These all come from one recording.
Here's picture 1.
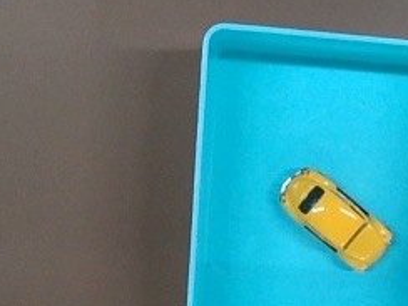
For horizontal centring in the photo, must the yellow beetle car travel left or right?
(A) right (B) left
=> (B) left
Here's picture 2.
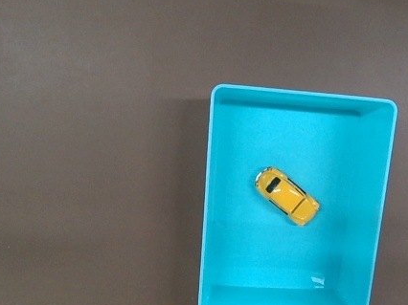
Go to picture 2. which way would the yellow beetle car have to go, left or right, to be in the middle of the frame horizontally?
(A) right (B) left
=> (B) left
